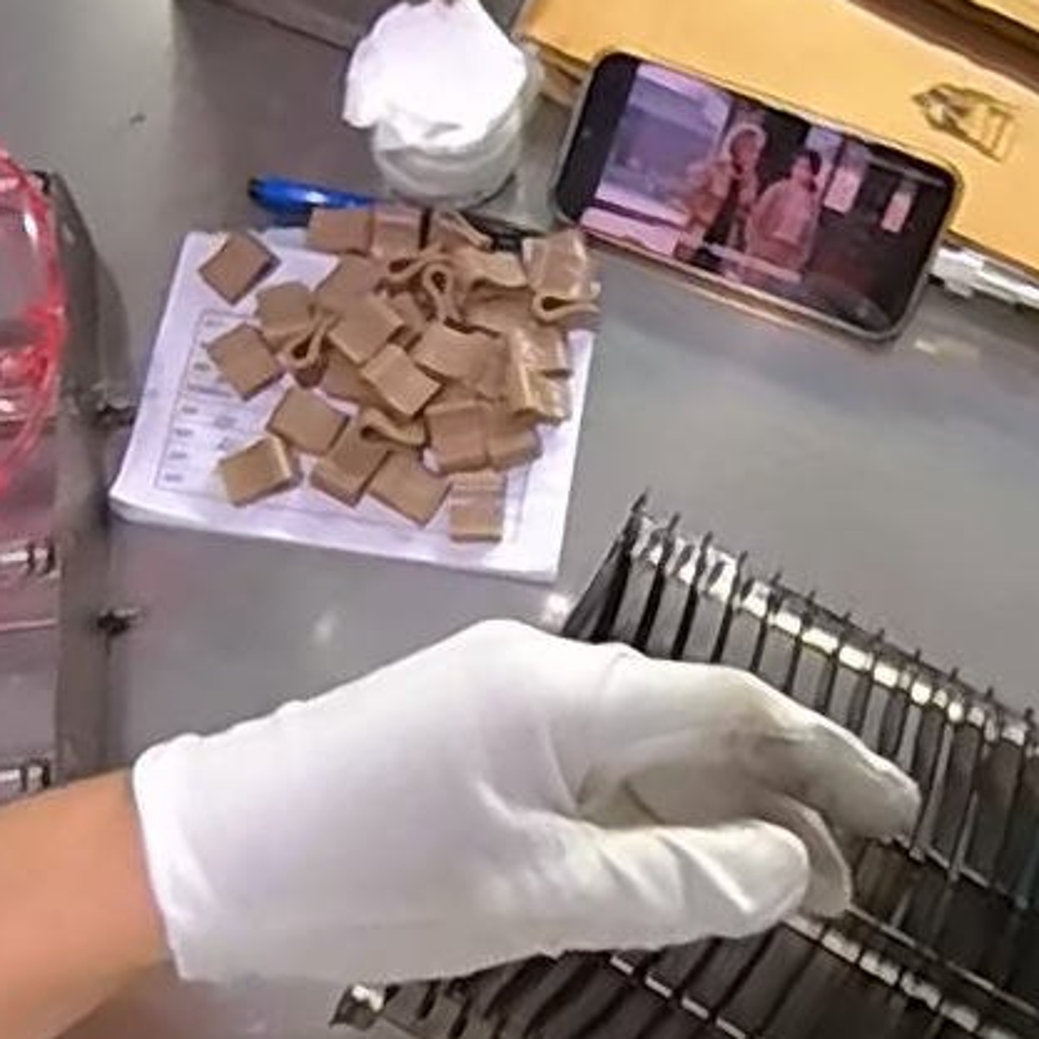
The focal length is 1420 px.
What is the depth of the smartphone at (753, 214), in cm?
58.3
